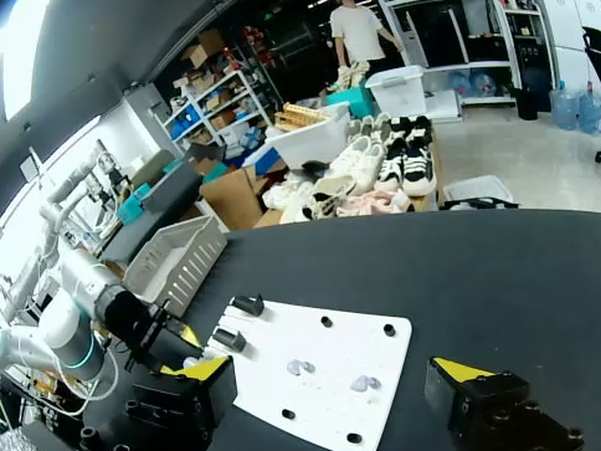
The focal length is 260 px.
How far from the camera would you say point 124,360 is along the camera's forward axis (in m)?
0.49

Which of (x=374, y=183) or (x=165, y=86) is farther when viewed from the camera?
(x=165, y=86)

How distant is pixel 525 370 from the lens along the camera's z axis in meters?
0.15

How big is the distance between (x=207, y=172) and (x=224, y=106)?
3.488 ft

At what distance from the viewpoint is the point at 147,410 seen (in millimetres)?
53

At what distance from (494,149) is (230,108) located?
3.59 metres

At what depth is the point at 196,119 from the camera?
396.6 centimetres

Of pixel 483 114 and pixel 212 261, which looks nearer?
pixel 212 261

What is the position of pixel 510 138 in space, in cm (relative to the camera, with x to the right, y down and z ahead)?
(173.4, -83.8, 162.0)

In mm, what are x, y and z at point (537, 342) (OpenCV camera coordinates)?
(231, 106, 159)

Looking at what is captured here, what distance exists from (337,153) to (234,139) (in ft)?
9.25

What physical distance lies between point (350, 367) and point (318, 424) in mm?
72

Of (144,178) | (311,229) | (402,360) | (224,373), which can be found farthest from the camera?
(144,178)

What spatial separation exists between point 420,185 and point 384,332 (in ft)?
2.05

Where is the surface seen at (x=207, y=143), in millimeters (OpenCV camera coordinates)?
(-1637, -1473, 4279)

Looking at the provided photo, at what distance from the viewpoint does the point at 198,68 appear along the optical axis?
130.38 inches

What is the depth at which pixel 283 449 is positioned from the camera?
0.675 ft

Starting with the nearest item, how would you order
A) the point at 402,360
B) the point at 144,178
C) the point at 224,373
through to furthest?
the point at 224,373 → the point at 402,360 → the point at 144,178

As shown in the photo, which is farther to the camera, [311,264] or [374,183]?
[374,183]

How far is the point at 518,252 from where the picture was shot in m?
0.24

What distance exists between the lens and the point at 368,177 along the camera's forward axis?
0.92 m

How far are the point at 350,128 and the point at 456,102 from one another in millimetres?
665

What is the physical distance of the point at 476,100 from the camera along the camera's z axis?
210.9 cm
